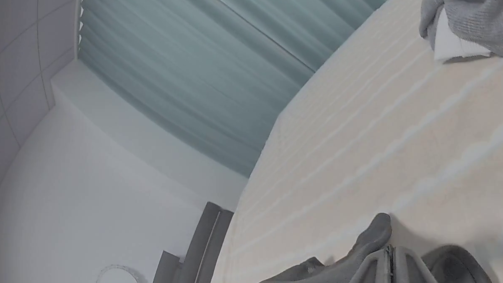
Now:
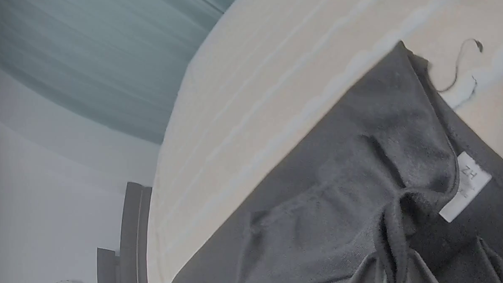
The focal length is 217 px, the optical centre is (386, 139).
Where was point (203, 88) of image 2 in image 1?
[286, 162]
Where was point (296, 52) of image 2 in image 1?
[376, 198]
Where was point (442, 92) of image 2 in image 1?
out of view
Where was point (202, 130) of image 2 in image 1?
[280, 216]
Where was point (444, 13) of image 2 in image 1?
out of view
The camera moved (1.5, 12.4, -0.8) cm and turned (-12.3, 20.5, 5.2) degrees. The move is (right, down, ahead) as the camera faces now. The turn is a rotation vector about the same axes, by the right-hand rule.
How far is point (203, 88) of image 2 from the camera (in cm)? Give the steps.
Same point in image 1: (286, 162)
Lens distortion: too large to triangulate
Estimated depth ≈ 46.4 cm
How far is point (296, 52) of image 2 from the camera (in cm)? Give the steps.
Same point in image 1: (376, 198)
Lens distortion: too large to triangulate
Estimated depth ≈ 23.6 cm
